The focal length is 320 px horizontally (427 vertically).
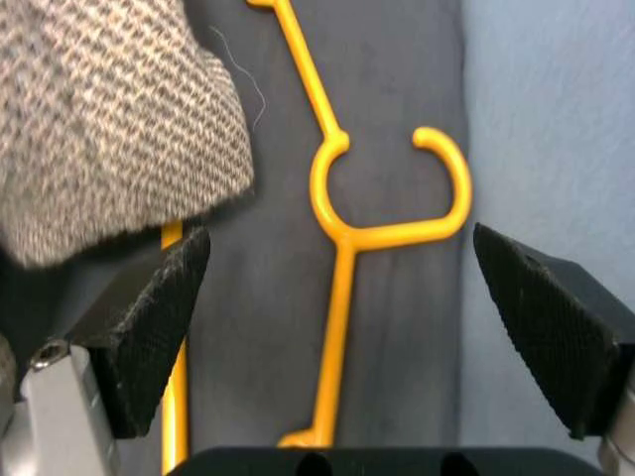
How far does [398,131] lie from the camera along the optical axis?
233 millimetres

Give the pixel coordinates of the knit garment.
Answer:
(109, 120)

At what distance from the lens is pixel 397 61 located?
0.796 ft

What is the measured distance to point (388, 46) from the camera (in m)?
0.244

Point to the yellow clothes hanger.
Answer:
(343,237)
